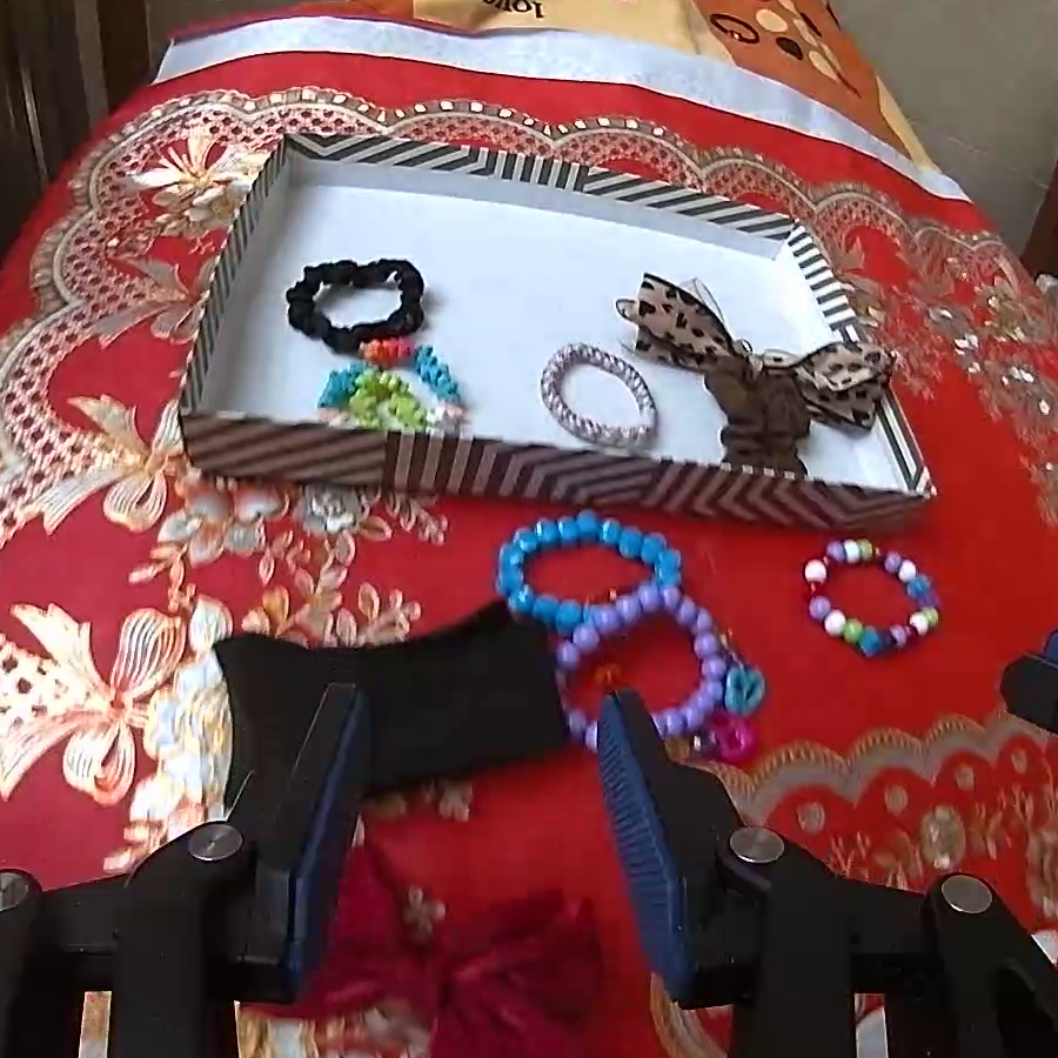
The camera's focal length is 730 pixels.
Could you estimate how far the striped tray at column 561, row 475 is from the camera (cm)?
27.1 cm.
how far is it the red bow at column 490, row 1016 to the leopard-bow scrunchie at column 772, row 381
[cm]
30.1 cm.
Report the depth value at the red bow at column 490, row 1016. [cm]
16.9 cm.
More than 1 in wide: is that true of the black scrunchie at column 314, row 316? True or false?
True.
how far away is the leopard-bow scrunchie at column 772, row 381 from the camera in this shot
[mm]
333 mm.
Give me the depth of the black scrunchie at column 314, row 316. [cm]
30.9 cm.
